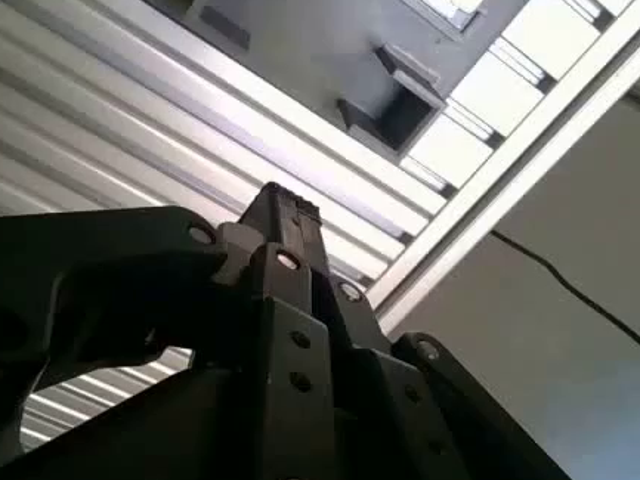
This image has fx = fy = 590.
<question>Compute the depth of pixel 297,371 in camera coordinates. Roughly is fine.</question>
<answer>0.08 m or so.</answer>
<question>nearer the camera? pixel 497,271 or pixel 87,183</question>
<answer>The nearer one is pixel 87,183.</answer>
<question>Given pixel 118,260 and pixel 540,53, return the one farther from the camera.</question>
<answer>Looks like pixel 540,53.</answer>
